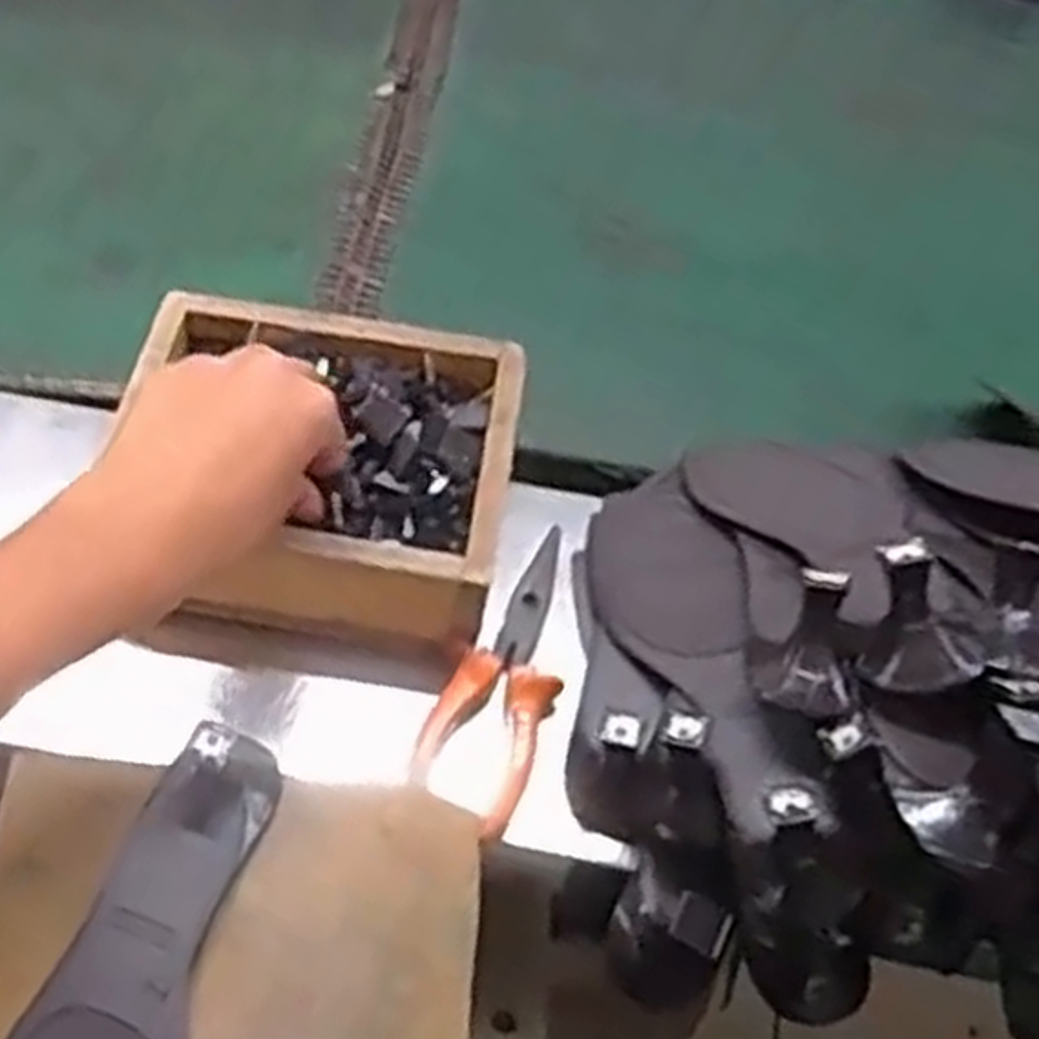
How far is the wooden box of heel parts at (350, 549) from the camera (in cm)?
61.3
